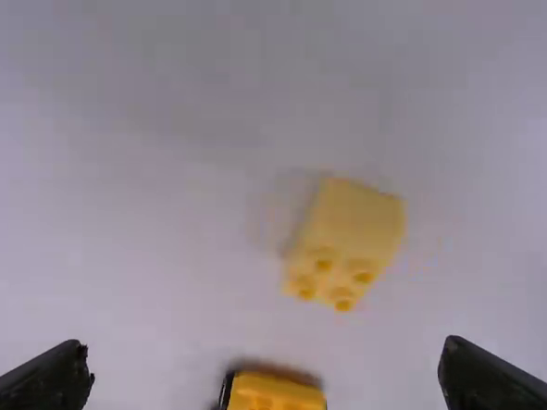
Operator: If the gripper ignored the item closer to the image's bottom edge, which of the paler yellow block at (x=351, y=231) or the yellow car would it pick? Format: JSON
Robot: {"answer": "the paler yellow block"}
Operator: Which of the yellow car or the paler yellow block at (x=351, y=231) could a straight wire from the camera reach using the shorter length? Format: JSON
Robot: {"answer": "the paler yellow block"}
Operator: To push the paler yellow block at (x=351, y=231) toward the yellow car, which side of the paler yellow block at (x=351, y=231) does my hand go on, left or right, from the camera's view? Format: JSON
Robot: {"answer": "right"}
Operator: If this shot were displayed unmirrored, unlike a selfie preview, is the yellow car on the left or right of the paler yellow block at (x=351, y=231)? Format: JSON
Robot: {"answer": "left"}
